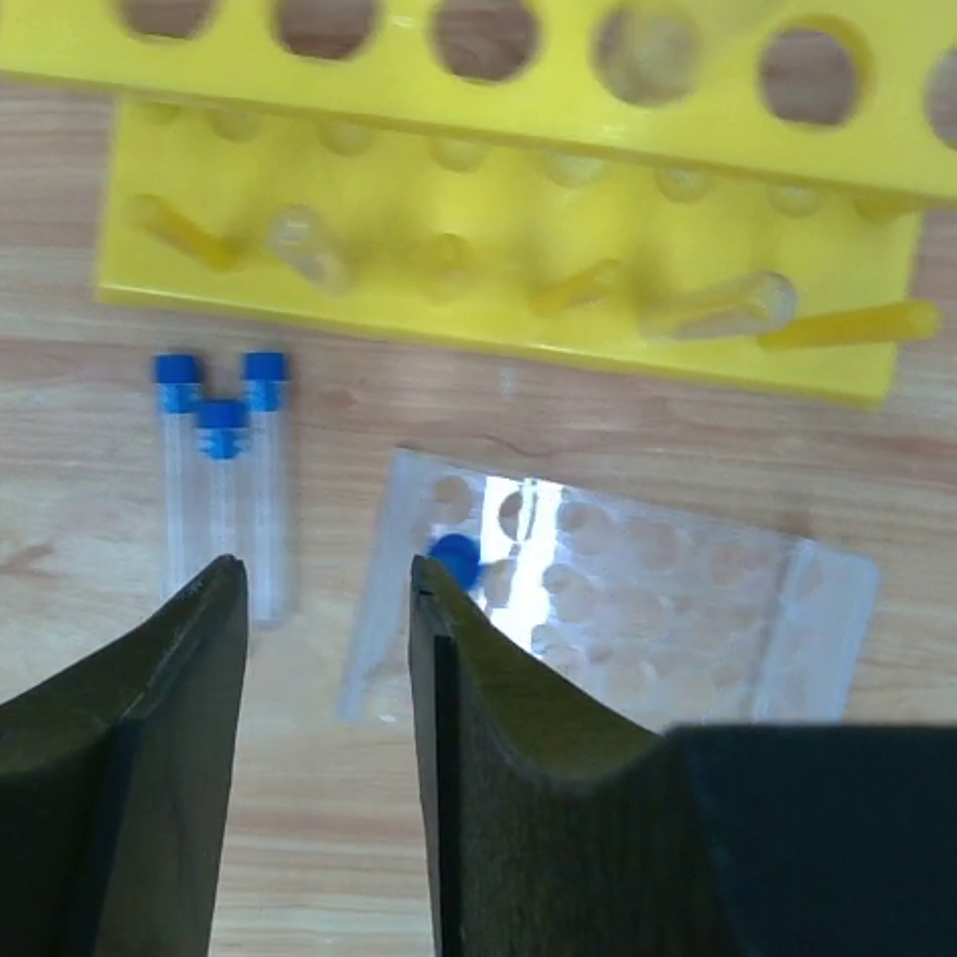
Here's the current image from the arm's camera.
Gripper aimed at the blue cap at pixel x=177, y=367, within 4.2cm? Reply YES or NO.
NO
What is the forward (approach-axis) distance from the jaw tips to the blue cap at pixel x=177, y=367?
10.7cm
